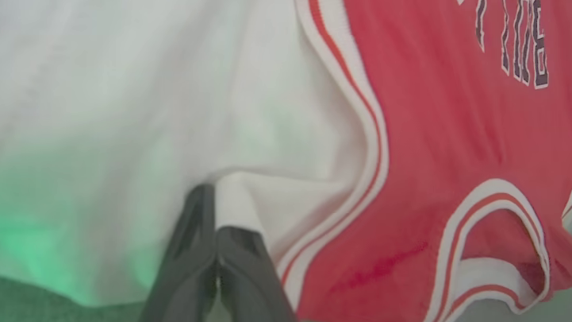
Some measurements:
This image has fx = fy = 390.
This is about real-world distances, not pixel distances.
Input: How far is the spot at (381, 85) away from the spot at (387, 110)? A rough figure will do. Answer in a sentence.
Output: Between the spot at (381, 85) and the spot at (387, 110), the distance is 10 millimetres.
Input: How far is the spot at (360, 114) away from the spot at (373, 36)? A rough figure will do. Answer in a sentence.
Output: Between the spot at (360, 114) and the spot at (373, 36), the distance is 34 millimetres.
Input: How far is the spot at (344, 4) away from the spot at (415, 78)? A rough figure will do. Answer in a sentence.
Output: Between the spot at (344, 4) and the spot at (415, 78), the distance is 51 millimetres.
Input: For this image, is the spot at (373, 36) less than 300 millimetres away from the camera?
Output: yes
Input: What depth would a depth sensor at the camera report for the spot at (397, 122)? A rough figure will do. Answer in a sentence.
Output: Seen from the camera, the spot at (397, 122) lies at a depth of 161 millimetres.
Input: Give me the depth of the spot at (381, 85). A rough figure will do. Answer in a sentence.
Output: The camera sees the spot at (381, 85) at a depth of 156 millimetres.
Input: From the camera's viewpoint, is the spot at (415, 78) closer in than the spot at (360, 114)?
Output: no
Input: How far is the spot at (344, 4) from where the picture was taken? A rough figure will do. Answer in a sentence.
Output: The spot at (344, 4) sits 140 millimetres from the camera.
